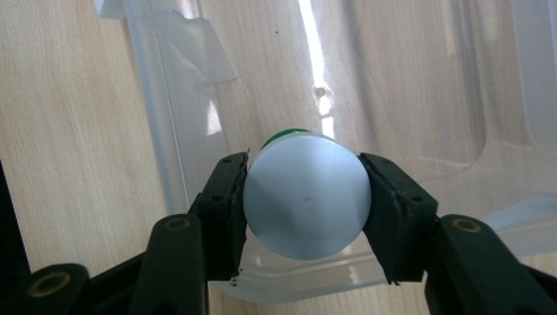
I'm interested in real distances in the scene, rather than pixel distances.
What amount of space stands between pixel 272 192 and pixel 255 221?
0.011m

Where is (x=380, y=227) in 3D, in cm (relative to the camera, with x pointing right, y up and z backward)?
(3.0, -2.0, -8.2)

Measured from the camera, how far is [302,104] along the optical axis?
0.625ft

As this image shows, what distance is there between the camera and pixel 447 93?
0.631ft

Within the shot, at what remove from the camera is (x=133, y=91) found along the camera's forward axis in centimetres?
18.9

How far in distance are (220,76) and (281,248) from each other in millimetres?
136

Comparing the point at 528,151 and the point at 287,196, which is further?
the point at 528,151

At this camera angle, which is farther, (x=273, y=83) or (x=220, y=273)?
(x=273, y=83)

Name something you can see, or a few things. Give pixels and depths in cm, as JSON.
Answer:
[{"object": "small can", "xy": [305, 193], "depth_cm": 8.6}]

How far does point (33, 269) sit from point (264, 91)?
202mm

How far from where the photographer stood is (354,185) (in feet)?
0.284

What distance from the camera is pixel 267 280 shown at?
0.653 feet

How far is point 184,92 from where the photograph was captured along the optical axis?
0.623 feet

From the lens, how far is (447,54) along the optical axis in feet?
0.625

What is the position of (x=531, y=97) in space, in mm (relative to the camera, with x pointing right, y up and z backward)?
(173, 41, -194)

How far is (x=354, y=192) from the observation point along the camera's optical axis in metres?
0.087

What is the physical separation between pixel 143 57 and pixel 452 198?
23.1cm

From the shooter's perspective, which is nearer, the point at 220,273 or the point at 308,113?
the point at 220,273
